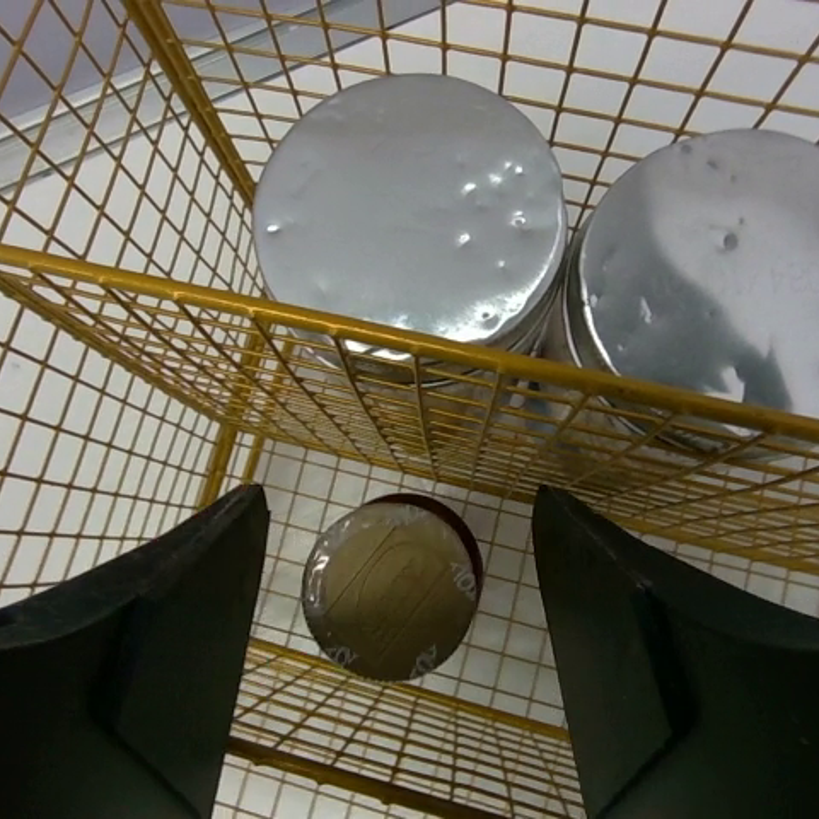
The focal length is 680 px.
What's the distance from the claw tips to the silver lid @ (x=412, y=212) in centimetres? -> My estimate: 6.3 centimetres.
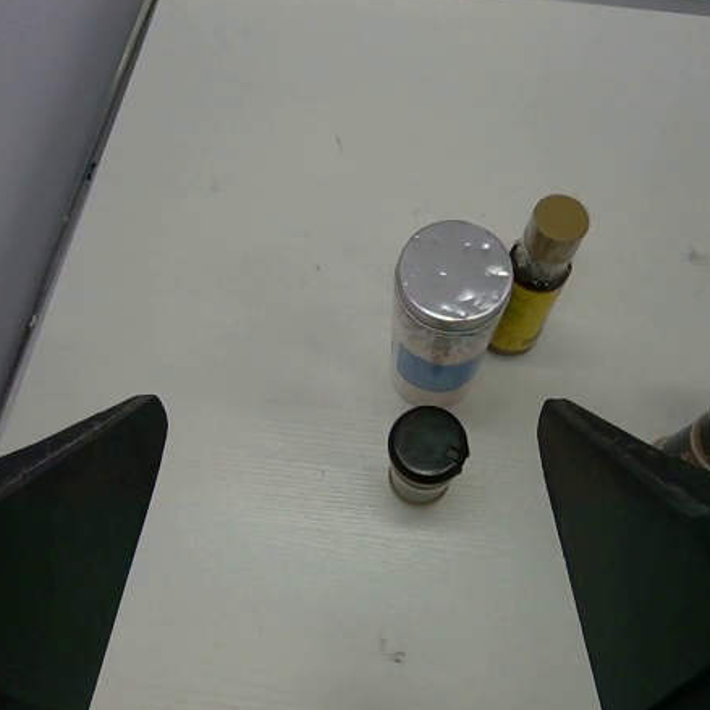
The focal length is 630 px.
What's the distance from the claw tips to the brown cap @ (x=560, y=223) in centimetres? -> My estimate: 20.3 centimetres.
